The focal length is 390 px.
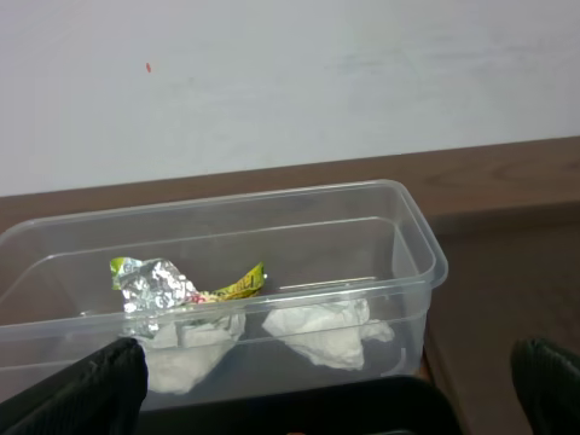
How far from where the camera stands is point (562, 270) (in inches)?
13.16

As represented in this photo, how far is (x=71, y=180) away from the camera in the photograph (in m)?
0.648

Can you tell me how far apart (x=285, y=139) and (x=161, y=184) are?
0.205m

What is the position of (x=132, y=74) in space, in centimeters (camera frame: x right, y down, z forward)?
(-21.8, -19.9, 56.6)

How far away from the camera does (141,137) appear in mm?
609

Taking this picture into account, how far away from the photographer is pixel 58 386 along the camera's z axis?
72 mm

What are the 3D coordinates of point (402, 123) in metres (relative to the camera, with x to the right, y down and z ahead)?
(0.173, -0.143, 0.585)

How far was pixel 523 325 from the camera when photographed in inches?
11.44

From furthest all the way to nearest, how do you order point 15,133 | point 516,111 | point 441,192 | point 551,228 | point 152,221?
point 15,133 → point 516,111 → point 441,192 → point 551,228 → point 152,221

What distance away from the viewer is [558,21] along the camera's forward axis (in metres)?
0.506

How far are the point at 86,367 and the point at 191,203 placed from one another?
26.1 cm

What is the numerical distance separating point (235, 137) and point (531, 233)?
0.421 m

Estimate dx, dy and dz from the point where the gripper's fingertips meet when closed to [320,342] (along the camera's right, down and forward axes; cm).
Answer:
(1.3, 5.1, 17.0)

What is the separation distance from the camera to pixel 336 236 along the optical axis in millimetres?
345

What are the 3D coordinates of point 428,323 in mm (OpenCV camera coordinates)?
(113, 86, 310)

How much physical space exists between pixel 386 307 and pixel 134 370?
0.552 feet

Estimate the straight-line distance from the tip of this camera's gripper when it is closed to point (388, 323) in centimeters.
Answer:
16.0

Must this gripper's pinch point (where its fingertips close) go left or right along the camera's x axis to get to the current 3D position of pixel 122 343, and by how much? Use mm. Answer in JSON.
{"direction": "left", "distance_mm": 45}

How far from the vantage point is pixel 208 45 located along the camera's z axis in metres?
0.543

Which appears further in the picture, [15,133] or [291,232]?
[15,133]

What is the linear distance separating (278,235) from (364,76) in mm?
323

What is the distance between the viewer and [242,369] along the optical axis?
28.2cm

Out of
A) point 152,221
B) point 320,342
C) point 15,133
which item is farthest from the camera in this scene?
point 15,133

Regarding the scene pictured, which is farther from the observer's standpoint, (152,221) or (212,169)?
(212,169)

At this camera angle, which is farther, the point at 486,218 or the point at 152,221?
the point at 486,218

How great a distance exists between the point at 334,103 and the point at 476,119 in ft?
0.726

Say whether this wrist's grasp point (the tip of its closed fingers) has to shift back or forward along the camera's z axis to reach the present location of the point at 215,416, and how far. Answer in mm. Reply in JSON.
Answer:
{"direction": "forward", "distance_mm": 144}
